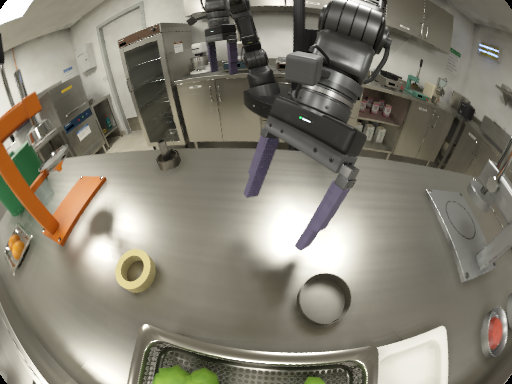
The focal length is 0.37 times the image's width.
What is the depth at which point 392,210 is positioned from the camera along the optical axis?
1.173 feet

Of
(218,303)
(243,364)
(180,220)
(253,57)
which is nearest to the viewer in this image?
(243,364)

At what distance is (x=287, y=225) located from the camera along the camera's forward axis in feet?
1.149

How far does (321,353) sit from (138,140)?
3.317m

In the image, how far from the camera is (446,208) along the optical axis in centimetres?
32.6

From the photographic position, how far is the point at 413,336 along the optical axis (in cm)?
16.7

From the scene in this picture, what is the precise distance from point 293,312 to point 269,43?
2.442 m

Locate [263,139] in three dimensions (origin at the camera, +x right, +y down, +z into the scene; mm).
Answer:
(10, -71, 249)

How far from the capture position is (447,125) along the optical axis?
4.462 ft

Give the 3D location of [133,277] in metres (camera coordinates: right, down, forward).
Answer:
(-0.224, 0.156, 0.272)

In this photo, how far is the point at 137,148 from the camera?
2.411 metres

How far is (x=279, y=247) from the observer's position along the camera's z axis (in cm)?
31.8

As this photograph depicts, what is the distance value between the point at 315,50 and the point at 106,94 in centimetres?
371.7

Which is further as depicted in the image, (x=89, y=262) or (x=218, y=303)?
(x=89, y=262)

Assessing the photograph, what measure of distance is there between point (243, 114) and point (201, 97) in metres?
0.468

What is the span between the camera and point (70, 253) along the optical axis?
28.8 cm

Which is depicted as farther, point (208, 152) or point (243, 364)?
point (208, 152)

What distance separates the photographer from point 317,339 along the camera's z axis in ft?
0.667

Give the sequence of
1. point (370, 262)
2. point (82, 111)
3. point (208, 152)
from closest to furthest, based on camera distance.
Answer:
point (370, 262), point (208, 152), point (82, 111)

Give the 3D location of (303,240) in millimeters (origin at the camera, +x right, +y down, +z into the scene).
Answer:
(57, 58, 218)

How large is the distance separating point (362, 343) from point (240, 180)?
0.410 m

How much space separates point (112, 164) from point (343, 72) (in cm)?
71.5

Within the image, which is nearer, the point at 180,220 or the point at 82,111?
the point at 180,220
